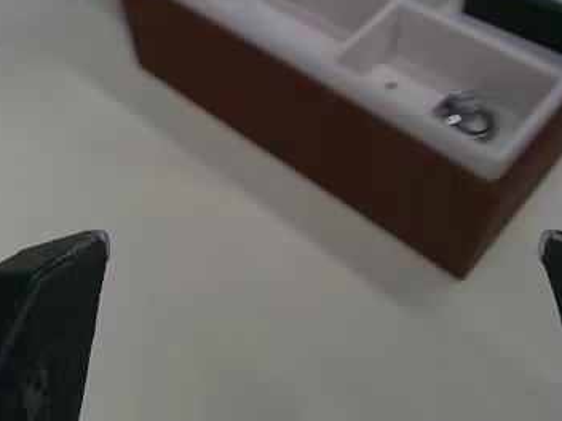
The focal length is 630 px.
depth check: the spot at (277, 31) beyond the spot at (200, 180)?
[A] No
[B] Yes
[A]
How much distance separates the camera from the spot at (286, 182)?
[A] 24.3 cm
[B] 43.2 cm
[A]
Say the depth of the spot at (486, 208).
[A] 18.3 cm
[B] 10.1 cm
[A]
